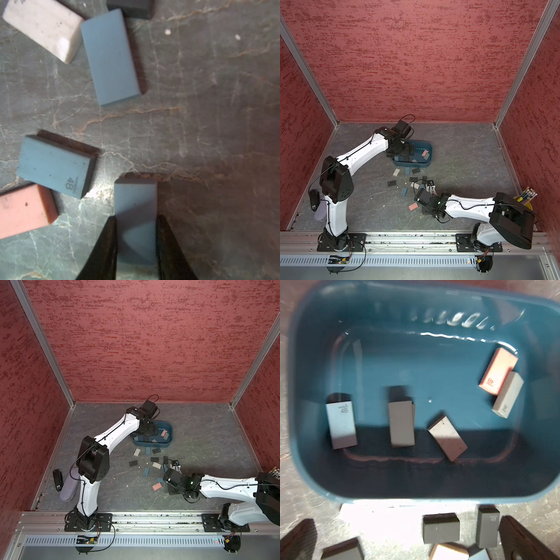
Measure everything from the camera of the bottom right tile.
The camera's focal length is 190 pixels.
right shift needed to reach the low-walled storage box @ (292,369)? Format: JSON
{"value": false}
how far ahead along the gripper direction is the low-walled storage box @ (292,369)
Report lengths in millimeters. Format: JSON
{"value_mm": 74}
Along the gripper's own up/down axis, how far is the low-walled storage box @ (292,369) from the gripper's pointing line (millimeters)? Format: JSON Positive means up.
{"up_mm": 57}
